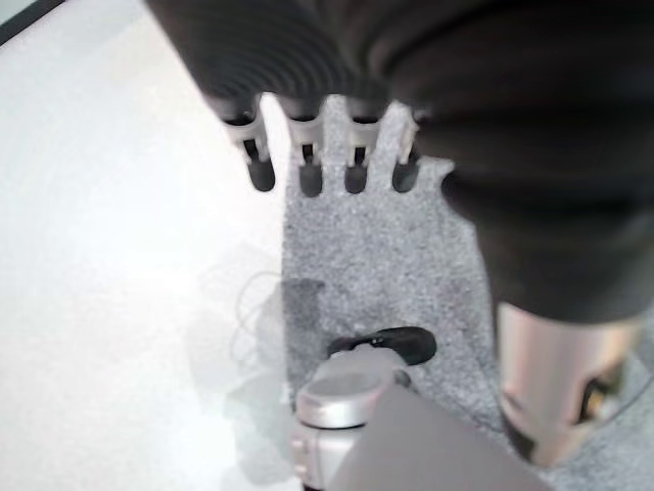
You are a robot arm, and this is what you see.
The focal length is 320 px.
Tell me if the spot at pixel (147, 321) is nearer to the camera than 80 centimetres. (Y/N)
Y
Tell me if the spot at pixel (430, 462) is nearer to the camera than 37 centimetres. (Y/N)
Y
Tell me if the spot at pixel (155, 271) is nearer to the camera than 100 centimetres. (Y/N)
Y
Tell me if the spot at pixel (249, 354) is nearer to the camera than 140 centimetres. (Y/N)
Y
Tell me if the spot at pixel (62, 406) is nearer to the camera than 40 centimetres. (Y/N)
N
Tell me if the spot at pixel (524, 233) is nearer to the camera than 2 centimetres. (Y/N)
N
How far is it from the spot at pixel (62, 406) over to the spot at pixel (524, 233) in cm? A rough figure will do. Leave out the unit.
80
